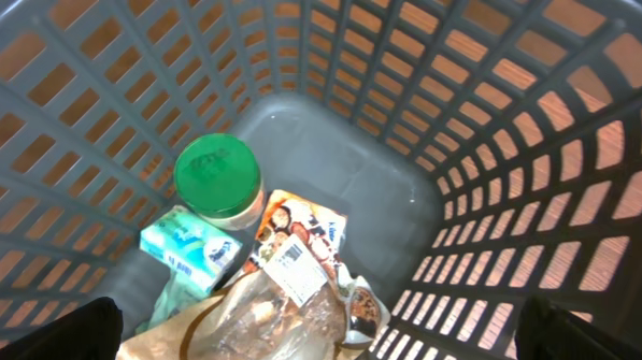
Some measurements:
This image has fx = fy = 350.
Prompt: Do I correct left or right to get aligned with the tan paper-like bag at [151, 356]?
Response: left

Prompt: how far is the hand from the white label at [295, 270] at the finger tips
[metres] Digits only.
Response: 0.198

Prompt: Say how far the tool tip is from the round green lid. [metres] Digits only.
Response: 0.203

Prompt: gripper cam: up or down to line up with the tan paper-like bag?
Response: down

